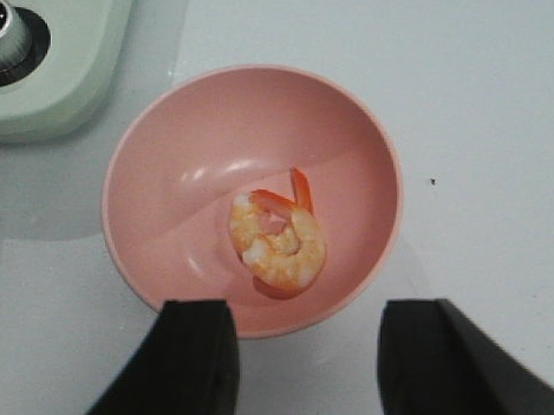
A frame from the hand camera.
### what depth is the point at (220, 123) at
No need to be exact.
Roughly 0.31 meters from the viewpoint.

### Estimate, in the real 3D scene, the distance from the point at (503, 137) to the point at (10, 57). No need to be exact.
About 0.27 meters apart.

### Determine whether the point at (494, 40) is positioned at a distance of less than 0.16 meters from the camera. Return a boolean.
false

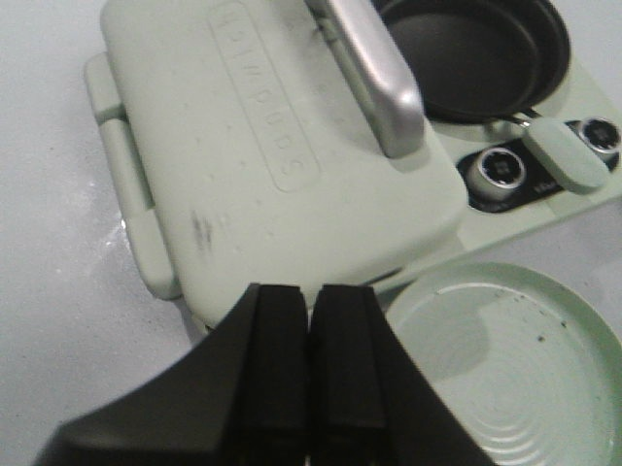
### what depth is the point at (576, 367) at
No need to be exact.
Roughly 0.34 meters from the viewpoint.

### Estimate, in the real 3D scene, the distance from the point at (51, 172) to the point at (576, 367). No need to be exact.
About 0.42 meters apart.

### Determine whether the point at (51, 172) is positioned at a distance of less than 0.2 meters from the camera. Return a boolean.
false

